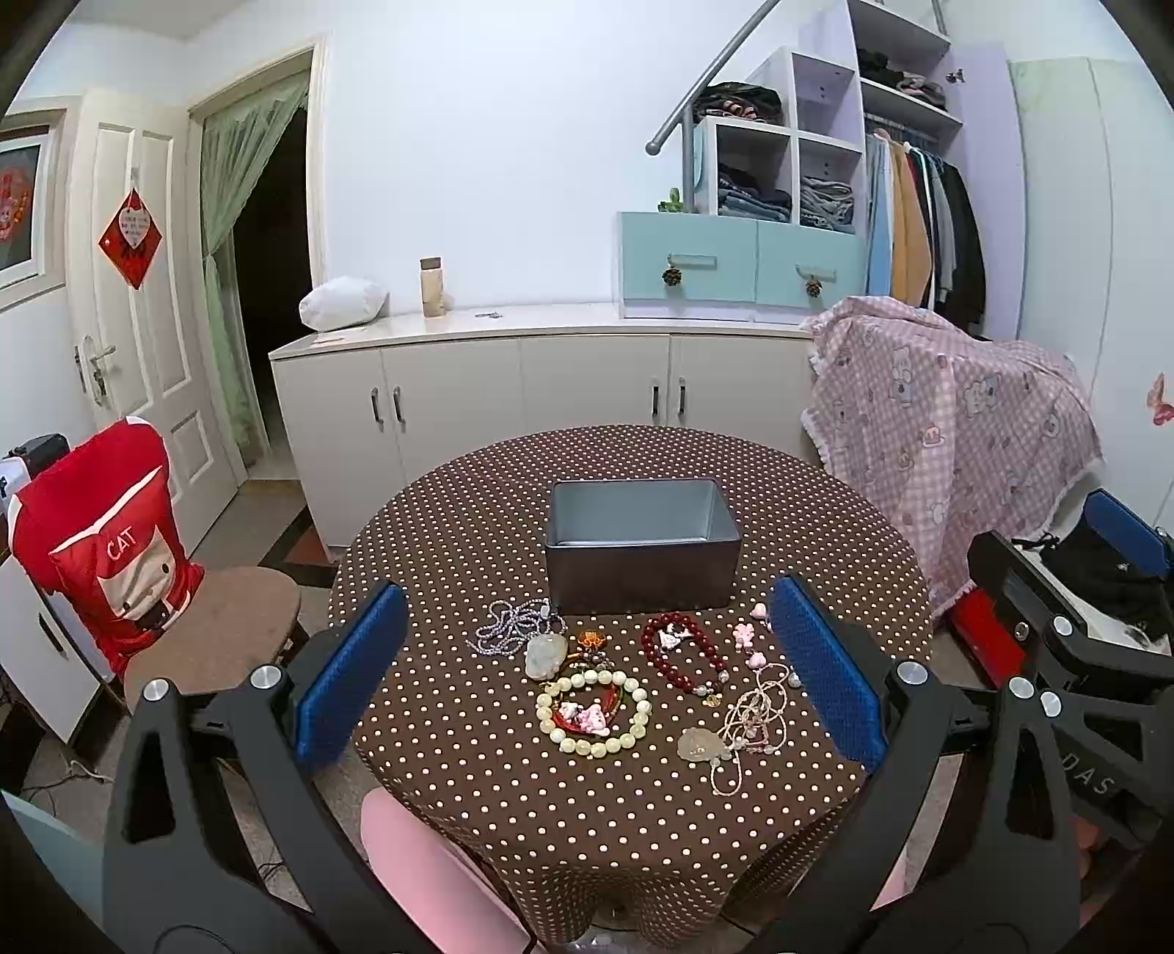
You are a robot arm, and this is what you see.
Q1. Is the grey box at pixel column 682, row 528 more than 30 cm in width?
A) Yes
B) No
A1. B) No

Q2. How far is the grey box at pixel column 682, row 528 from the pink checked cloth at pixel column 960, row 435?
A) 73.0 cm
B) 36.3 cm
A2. A) 73.0 cm

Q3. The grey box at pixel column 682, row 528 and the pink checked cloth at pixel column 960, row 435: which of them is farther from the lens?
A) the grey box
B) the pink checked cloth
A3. B) the pink checked cloth

